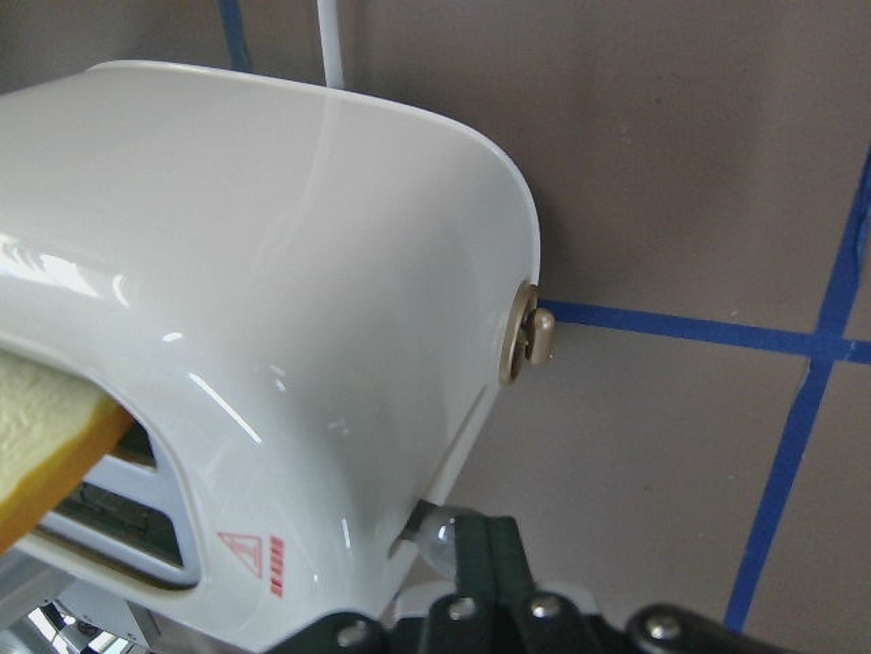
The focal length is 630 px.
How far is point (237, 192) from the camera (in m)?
0.17
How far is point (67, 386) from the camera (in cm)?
16.4
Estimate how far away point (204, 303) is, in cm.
13.5
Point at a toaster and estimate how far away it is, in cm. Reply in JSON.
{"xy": [289, 269], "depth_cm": 14.6}
